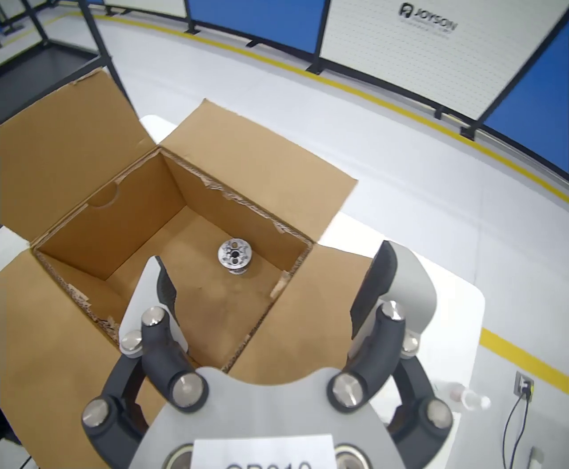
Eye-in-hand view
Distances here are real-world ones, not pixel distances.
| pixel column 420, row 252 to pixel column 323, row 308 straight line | 1308 millimeters |
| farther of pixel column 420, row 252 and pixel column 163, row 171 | pixel column 420, row 252 |
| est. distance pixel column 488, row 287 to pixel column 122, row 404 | 1741 millimeters |
